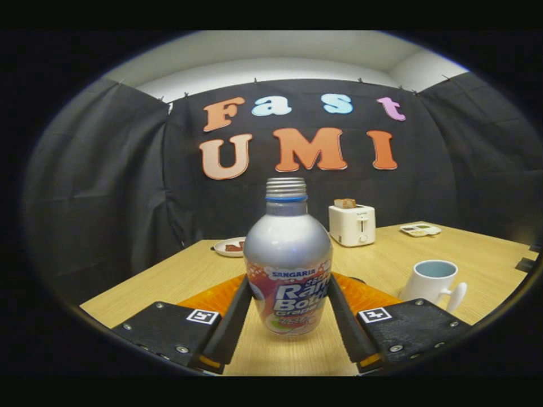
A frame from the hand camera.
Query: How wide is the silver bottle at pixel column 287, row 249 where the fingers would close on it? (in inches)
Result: ~2.2 in
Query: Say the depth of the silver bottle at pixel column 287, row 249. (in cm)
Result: ~10.4 cm
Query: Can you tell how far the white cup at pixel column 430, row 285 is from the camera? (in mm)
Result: ~178 mm
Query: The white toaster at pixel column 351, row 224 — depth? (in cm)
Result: ~58.5 cm
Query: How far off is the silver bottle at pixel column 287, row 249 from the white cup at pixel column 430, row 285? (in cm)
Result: ~23.8 cm
